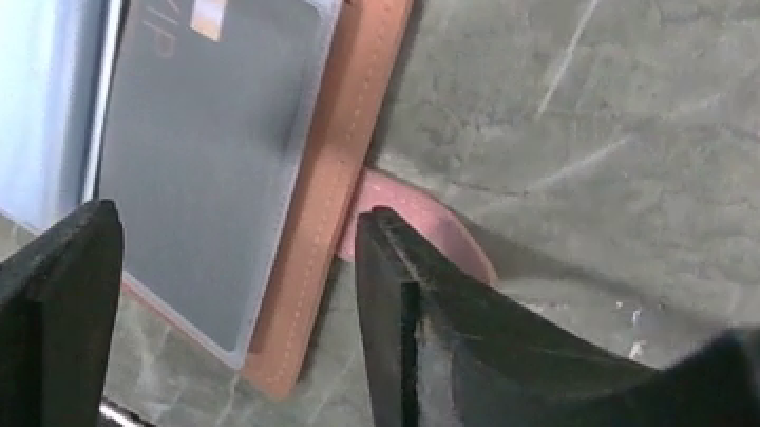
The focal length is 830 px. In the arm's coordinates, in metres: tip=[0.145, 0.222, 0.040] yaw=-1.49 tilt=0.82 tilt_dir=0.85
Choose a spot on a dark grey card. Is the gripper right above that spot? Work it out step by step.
Dark grey card: pixel (212, 127)
Spot straight below the gripper: (328, 172)
Gap right in the image ≈ -0.029 m
Gap up in the image ≈ 0.005 m
Image right, in the arm's axes = (cos(yaw), sin(yaw)) = (cos(-1.49), sin(-1.49)) = (0.081, -0.997)
Image up, in the arm's axes = (-sin(yaw), cos(yaw)) = (0.997, 0.081)
Move = gap right · image right + gap up · image up = -0.029 · (0.081, -0.997) + 0.005 · (0.997, 0.081) = (0.003, 0.029) m
New position = tip + move = (0.145, 0.222) + (0.003, 0.029) = (0.148, 0.251) m
Distance to move = √(0.003² + 0.029²) = 0.029 m
Lined up (within 0.02 m)? 0.029 ≥ 0.02, so no
